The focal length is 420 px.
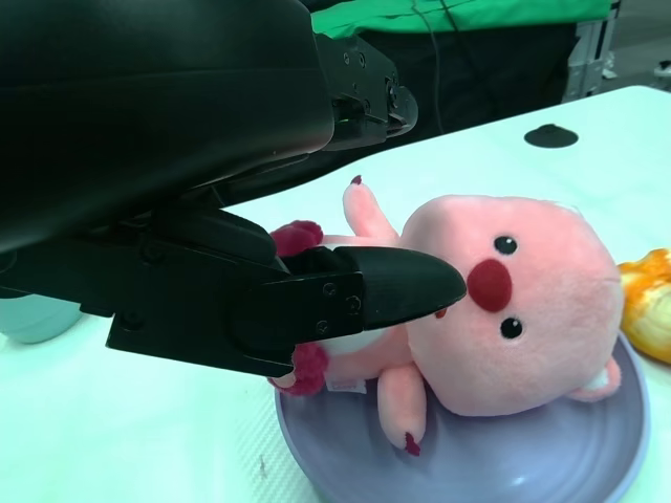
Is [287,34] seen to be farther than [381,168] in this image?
No

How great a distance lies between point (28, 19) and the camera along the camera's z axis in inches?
2.03

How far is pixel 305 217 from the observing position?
44.0cm

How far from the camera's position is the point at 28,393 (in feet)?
0.99

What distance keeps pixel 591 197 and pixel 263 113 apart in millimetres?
409

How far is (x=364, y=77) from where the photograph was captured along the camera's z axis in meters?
0.12

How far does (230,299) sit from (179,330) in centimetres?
1.2

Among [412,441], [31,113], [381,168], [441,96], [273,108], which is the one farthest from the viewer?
[441,96]

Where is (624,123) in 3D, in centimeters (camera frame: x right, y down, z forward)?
(34.5, -15.7, 50.1)

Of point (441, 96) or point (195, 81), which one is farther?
point (441, 96)

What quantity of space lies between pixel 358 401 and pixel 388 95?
18.5 cm

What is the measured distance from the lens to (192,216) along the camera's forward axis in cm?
8.7

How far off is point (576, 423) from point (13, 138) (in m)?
0.26

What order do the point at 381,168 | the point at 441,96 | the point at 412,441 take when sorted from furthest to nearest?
1. the point at 441,96
2. the point at 381,168
3. the point at 412,441

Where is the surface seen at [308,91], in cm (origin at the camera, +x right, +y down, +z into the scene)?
(-0.6, -3.1, 8.1)

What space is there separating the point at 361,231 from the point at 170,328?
0.581 feet

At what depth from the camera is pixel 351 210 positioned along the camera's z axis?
26.1 centimetres

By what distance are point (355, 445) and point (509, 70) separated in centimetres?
76.5

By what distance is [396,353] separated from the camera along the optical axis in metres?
0.21

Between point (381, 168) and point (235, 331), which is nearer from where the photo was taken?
point (235, 331)

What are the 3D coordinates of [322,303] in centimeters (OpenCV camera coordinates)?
(-0.5, 1.2, 10.0)

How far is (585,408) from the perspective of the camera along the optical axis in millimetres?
227

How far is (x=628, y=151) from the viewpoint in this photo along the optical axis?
44.9 centimetres
